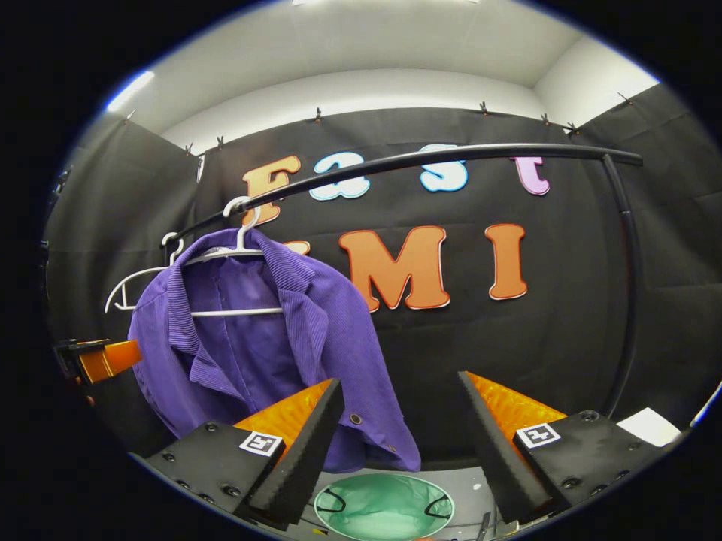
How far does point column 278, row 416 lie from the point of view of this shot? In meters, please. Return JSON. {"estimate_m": 0.09}
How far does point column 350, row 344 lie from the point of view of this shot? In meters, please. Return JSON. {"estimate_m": 0.34}
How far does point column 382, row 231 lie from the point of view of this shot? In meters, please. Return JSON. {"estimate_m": 0.85}
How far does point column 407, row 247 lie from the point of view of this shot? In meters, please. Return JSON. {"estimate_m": 0.83}
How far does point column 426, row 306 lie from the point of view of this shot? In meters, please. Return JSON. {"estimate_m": 0.82}
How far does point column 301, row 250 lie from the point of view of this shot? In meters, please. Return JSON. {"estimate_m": 0.89}
